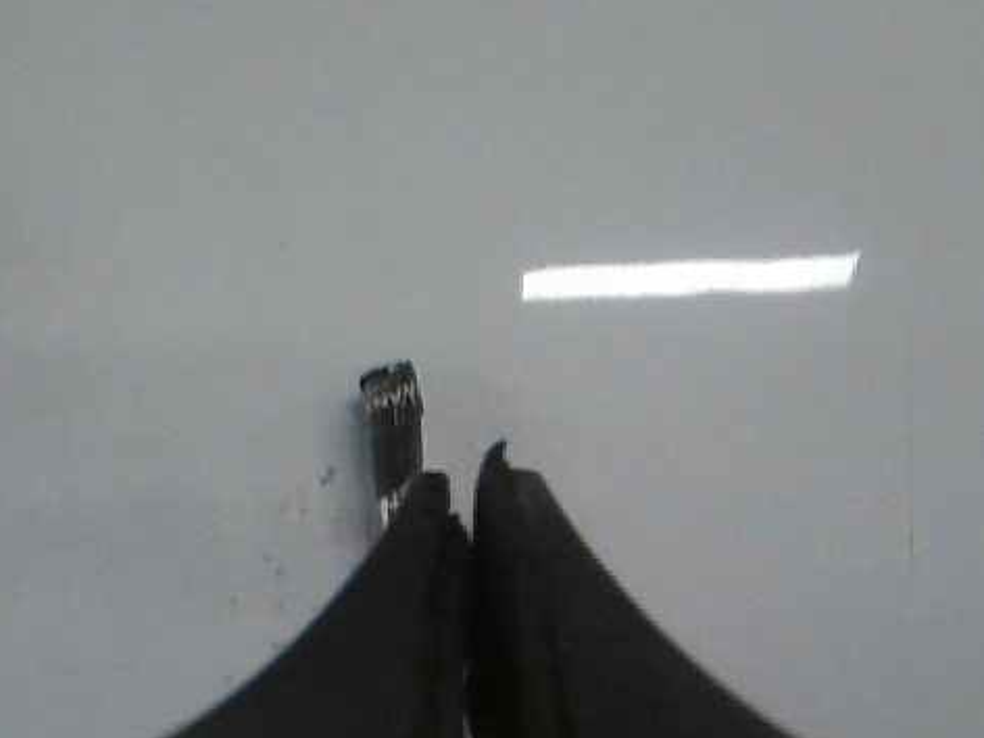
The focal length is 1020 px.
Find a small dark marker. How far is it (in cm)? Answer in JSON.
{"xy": [392, 434], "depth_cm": 35.8}
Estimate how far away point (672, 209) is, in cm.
38.9
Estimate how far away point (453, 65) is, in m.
0.39
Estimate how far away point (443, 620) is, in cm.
9.4
